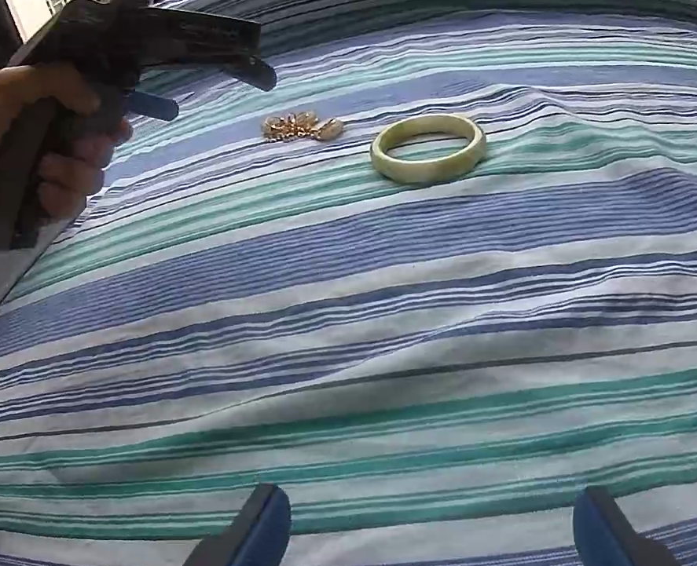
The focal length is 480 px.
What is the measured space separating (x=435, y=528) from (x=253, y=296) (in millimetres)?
161

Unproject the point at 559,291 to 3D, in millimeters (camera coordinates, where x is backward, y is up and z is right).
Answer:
(-212, -2, 99)

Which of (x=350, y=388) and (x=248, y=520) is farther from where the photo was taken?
(x=350, y=388)

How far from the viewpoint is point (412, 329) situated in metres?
0.22

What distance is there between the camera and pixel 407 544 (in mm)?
150

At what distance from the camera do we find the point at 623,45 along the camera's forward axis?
428 mm

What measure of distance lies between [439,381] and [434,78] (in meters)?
0.33

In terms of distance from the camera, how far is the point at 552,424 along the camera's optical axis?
0.549 ft

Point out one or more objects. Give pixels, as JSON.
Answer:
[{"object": "bangle", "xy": [428, 147]}, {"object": "gold chain", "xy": [301, 125]}]

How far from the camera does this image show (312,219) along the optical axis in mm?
302

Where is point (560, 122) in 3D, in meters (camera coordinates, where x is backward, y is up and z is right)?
(-0.307, 0.119, 0.144)

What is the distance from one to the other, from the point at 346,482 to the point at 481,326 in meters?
0.09

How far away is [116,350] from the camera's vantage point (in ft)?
0.88

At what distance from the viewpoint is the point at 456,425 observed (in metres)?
0.18

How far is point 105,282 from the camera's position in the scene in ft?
1.07

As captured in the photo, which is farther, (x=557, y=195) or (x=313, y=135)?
(x=313, y=135)

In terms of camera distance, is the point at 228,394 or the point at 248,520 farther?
the point at 228,394

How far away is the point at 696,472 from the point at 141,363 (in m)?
0.28
